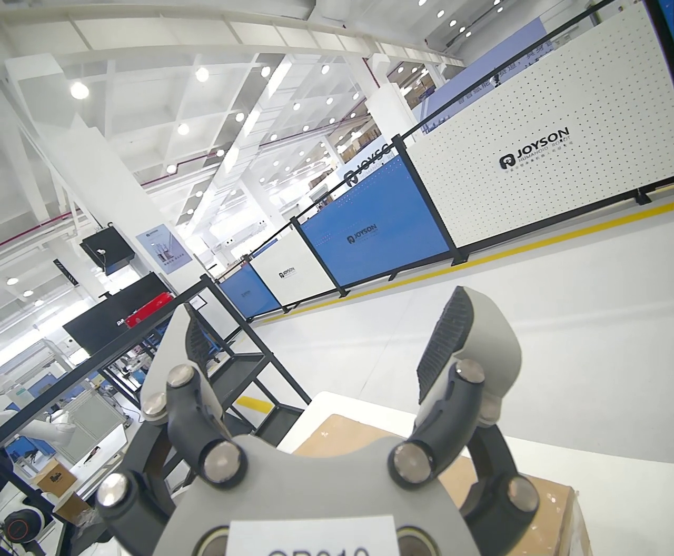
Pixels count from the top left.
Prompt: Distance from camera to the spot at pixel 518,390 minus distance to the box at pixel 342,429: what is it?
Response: Depth difference is 0.62 m.

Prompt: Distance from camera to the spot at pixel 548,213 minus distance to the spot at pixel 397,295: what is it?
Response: Depth difference is -0.64 m.

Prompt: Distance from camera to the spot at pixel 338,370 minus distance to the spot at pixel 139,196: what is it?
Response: Depth difference is -1.66 m.

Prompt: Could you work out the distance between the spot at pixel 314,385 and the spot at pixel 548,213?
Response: They're about 2.06 m apart.

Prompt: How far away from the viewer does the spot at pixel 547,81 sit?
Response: Roughly 1.33 m.

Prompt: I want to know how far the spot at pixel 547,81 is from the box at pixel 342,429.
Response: I get 2.09 m.

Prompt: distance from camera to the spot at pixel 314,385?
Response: That's 1.86 m.

